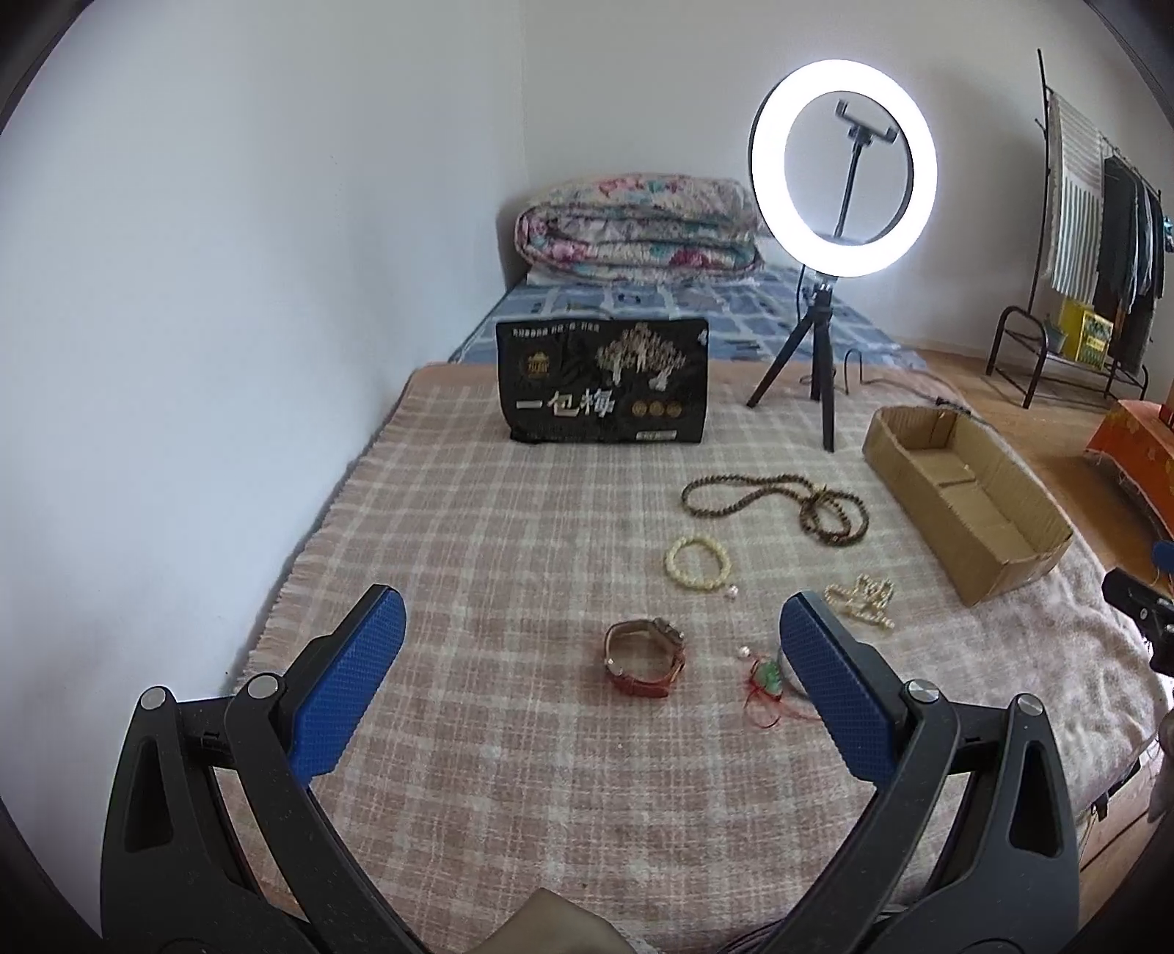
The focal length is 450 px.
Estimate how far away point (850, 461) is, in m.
0.485
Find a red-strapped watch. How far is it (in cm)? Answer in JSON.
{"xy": [644, 657], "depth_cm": 30.9}
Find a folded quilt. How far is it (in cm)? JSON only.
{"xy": [637, 227], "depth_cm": 114.4}
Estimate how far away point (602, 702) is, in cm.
28.1
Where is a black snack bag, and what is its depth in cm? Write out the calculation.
Position in the image: (605, 381)
Edge pixels: (497, 381), (706, 379)
Apparent size = √((706 - 497)² + (381 - 379)²) = 209 px
Real size ≈ 23.7 cm
Distance = focal length × real size / apparent size = 450 × 23.7 / 209 = 51.0 cm
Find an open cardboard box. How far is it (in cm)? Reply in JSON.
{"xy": [969, 499], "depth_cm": 39.9}
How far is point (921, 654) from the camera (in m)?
0.270
